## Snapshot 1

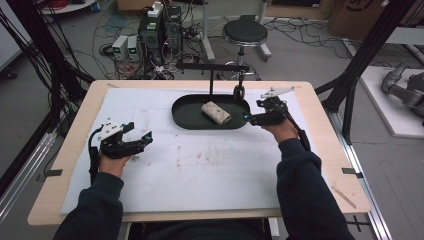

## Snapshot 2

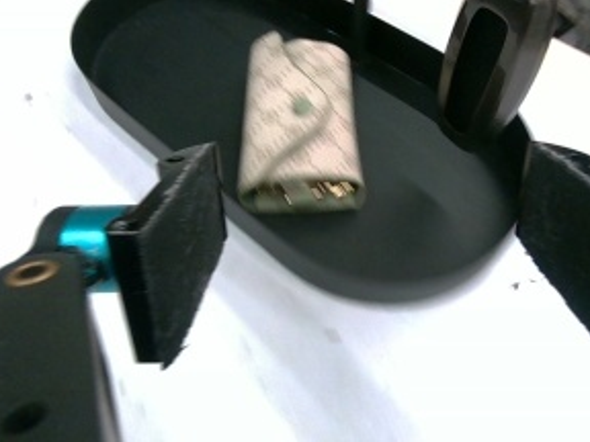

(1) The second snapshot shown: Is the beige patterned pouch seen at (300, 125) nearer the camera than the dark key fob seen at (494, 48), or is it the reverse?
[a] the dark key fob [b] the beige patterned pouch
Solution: [a]
